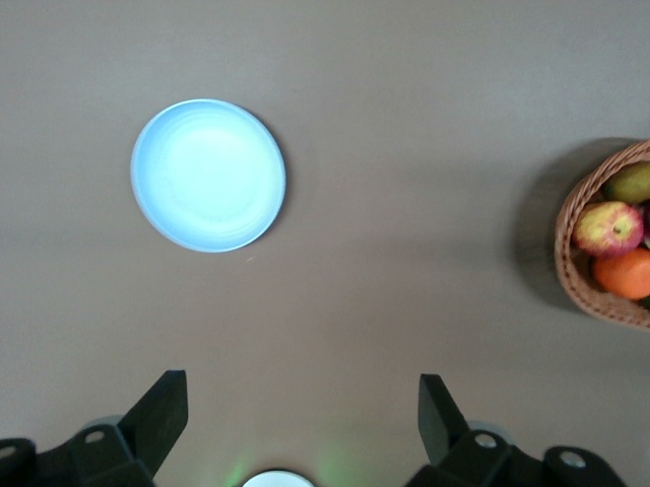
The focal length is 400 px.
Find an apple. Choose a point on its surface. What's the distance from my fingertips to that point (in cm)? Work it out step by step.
Where the fingertips would meet: pixel (303, 396), depth: about 16.4 cm
Apple: pixel (607, 230), depth: about 46.7 cm
Forward = object depth - fingertip depth = 46.7 - 16.4 = 30.3 cm
Right of the fingertips: about 34.5 cm
Down from the fingertips: about -8.3 cm
Straight-line distance = sqrt(forward^2 + right^2 + down^2) = sqrt(30.3^2 + 34.5^2 + (-8.3)^2) = 46.7 cm
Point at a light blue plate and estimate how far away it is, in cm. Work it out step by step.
Pixel: (208, 178)
Edge pixels: (131, 176), (284, 176)
Apparent size = 284 - 131 = 153 px
Actual size: about 20.4 cm
Distance from the camera = focal length * actual size / apparent size = 400 * 20.4 / 153 = 53.3 cm
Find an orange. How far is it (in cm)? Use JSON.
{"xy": [624, 274], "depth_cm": 48.8}
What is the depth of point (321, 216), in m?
0.550
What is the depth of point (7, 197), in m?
0.555
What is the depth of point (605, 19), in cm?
47.2
